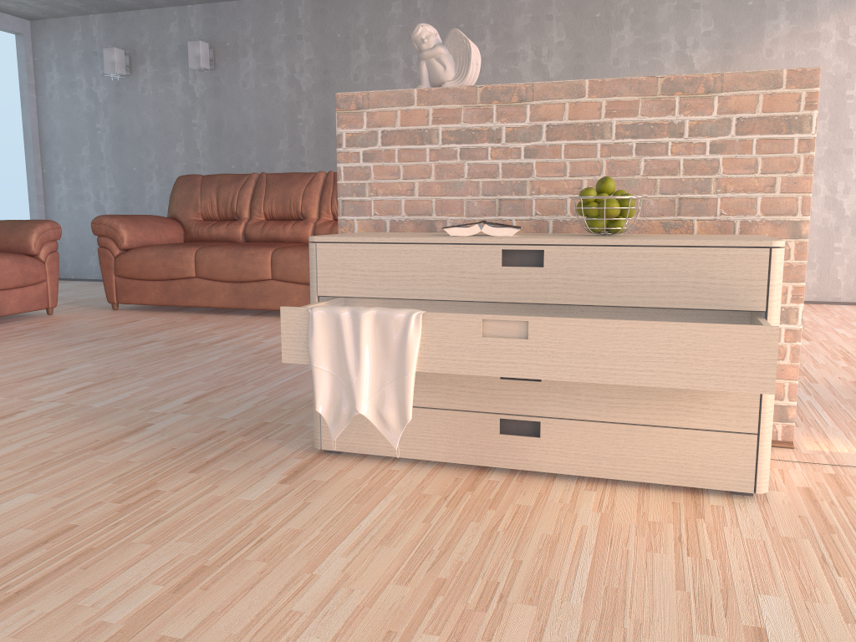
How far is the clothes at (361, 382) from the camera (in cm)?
178.5
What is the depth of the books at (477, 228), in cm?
202.8
